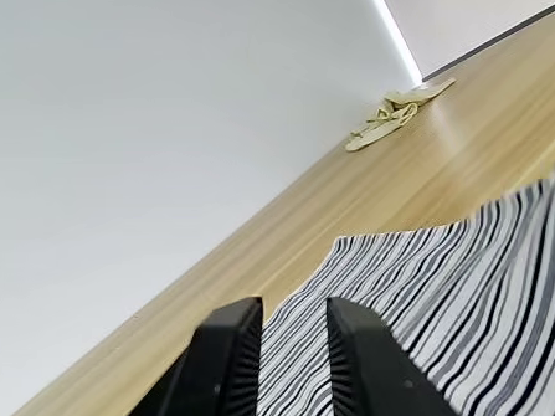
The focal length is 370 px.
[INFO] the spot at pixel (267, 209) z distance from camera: 88.1 cm
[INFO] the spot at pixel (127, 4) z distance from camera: 80.8 cm
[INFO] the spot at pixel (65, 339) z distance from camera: 69.5 cm
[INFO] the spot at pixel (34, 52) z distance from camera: 73.0 cm
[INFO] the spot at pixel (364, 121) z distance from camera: 103.7 cm
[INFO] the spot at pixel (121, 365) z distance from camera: 53.2 cm
